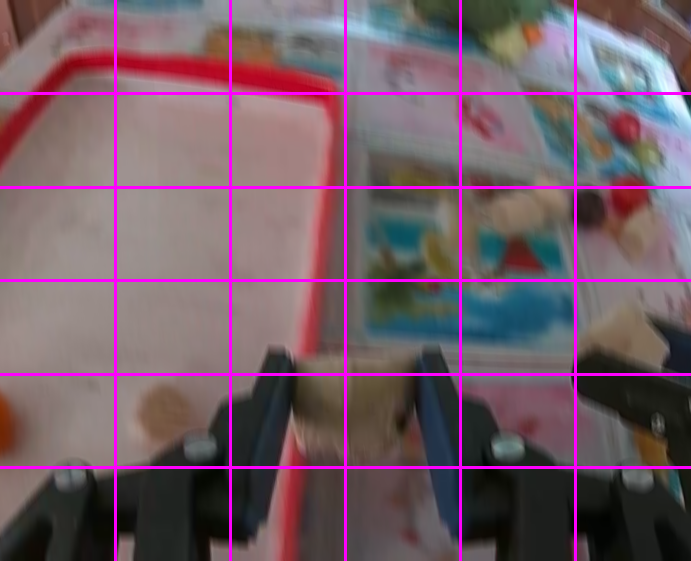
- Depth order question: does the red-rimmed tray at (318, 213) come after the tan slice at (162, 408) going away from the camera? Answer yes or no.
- yes
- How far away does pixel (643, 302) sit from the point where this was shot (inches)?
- 9.6 inches
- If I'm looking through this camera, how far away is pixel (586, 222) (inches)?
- 10.2 inches
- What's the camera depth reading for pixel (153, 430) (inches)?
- 5.5 inches
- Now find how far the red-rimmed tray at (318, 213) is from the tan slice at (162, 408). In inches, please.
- 4.4 inches
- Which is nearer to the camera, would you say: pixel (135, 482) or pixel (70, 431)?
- pixel (135, 482)
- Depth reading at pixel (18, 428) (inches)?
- 5.6 inches
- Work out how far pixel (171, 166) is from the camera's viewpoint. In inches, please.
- 9.1 inches
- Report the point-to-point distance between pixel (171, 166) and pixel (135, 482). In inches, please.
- 7.8 inches
